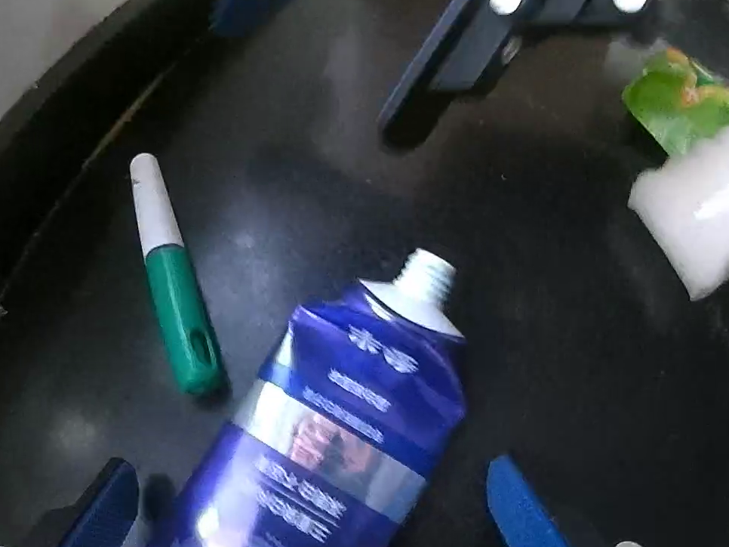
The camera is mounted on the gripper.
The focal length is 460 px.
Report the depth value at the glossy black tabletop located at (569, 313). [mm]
137 mm

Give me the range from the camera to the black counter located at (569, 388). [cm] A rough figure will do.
13 cm

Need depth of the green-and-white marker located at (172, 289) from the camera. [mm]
135 mm

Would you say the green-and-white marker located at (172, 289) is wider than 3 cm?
nope

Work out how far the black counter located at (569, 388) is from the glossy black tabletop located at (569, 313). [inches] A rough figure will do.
1 in

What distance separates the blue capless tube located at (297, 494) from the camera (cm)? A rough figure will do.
11 cm

